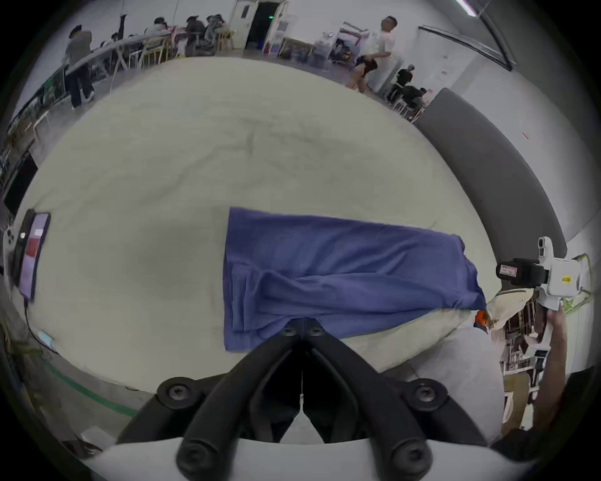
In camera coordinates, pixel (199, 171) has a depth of 0.231 metres.
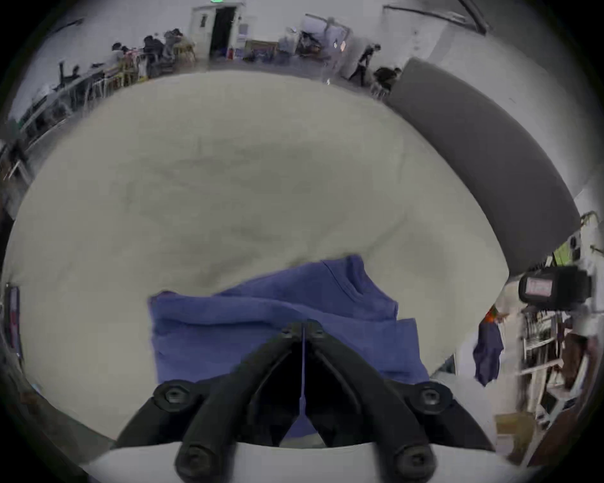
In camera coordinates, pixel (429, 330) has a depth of 0.229 metres.
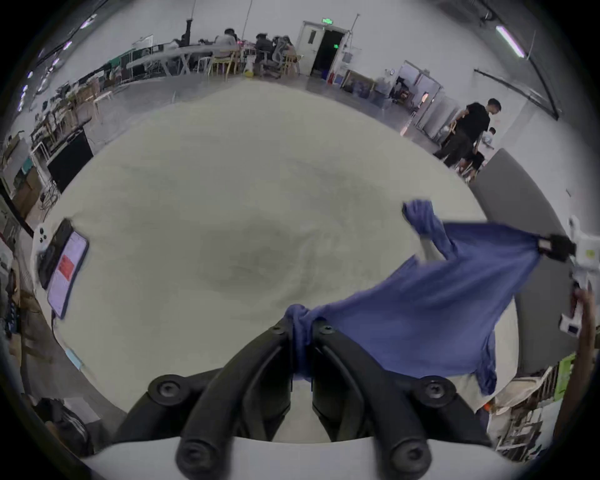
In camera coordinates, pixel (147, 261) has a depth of 0.206 metres.
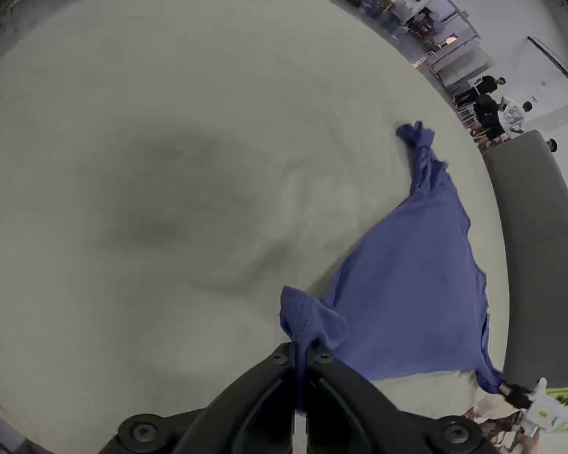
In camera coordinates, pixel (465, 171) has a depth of 0.598 metres.
